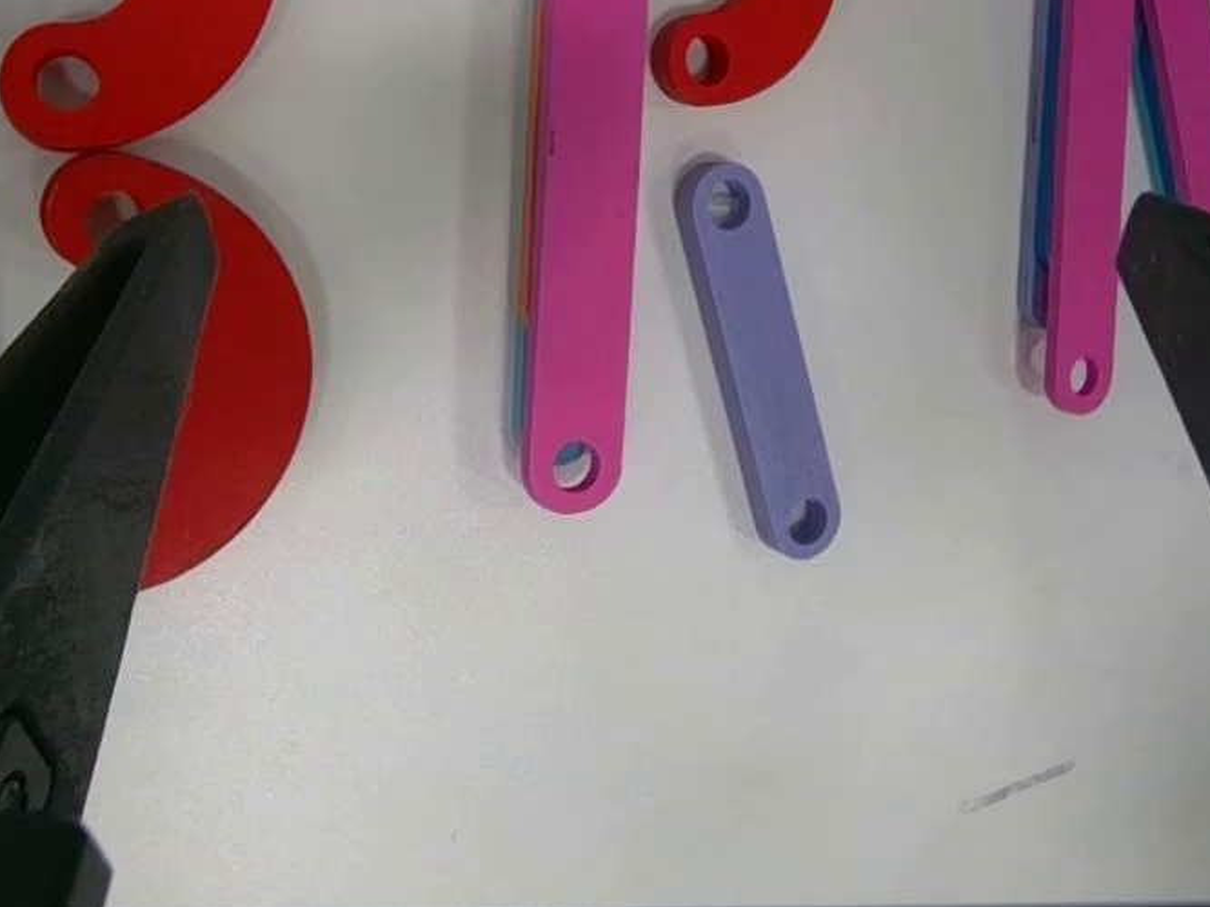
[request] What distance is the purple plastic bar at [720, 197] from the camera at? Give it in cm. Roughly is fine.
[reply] around 24 cm
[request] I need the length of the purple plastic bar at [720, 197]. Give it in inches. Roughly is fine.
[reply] around 3 in
